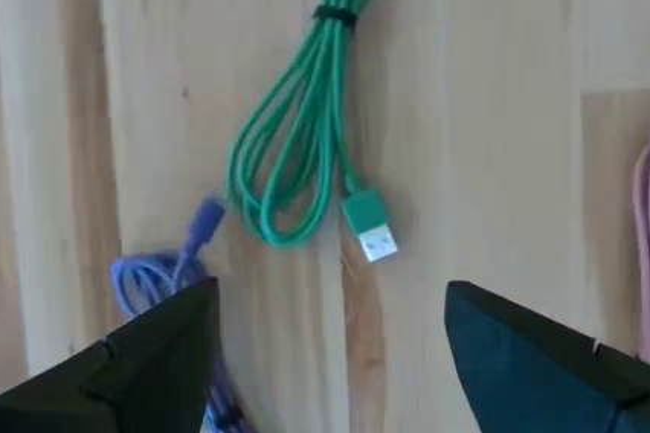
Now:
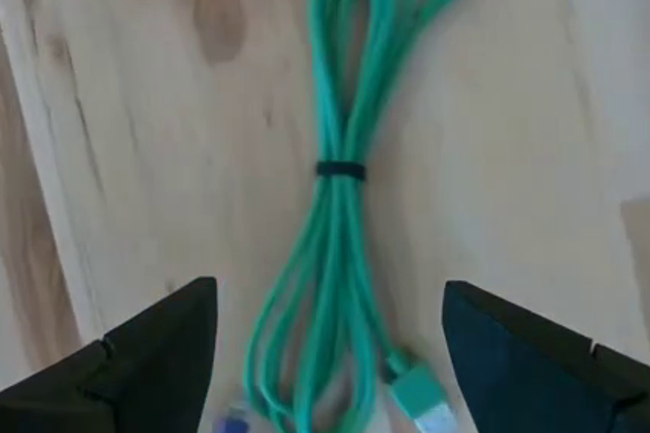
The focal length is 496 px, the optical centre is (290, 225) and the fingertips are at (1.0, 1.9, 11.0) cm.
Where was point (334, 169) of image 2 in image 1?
[330, 13]
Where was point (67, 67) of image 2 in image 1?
out of view
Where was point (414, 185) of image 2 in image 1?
[398, 41]
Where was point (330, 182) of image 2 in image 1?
[324, 22]
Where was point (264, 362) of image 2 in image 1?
[244, 159]
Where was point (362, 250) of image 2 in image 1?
[340, 79]
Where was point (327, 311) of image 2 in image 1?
[302, 128]
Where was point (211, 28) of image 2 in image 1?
out of view
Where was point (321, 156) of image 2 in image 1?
[321, 0]
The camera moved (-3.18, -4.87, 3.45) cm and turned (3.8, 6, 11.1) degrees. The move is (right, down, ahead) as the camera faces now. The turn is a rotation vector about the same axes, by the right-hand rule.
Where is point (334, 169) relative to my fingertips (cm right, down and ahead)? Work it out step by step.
Same point in image 1: (330, 13)
Lens distortion: small
Corrected for the turn = (330, 13) rotated by (-3.8, -6, -11.1) degrees = (241, 52)
Disparity in y = 52 - 169 = -117 px
Pixels from centre = 52 - 225 = -173 px
Depth = (focal length * move down - pixels from centre * move ahead) / disparity = (496 * (-4.87) - (-173) * 3.45) / (-117) = (-2415.52 - (-596.85)) / (-117) = -1818.67 / (-117) = 15.5 cm
Right of the camera = (x - centre x) * depth / focal length = (334 - 290) * 15.5 / 496 = 1.4 cm
Down from the camera = (y - centre y) * depth / focal length = (169 - 225) * 15.5 / 496 = -1.8 cm
From the fingertips = (right, down, depth) - fingertips = (1.4, -1.8, 15.5) - (1.0, 1.9, 11.0) = (0.4, -3.7, 4.5) cm
Between the fingers? no
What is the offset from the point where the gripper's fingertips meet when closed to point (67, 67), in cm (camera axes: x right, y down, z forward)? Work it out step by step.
Same point in image 1: out of view, so can't triangulate
Depth ≈ 15.2 cm
Right of the camera = (x - centre x) * depth / focal length = (67 - 290) * 15.2 / 496 = -6.8 cm
Down from the camera = (y - centre y) * depth / focal length = (67 - 225) * 15.2 / 496 = -4.8 cm
From the fingertips = (right, down, depth) - fingertips = (-6.8, -4.8, 15.2) - (1.0, 1.9, 11.0) = (-7.8, -6.7, 4.2) cm
Between the fingers? no
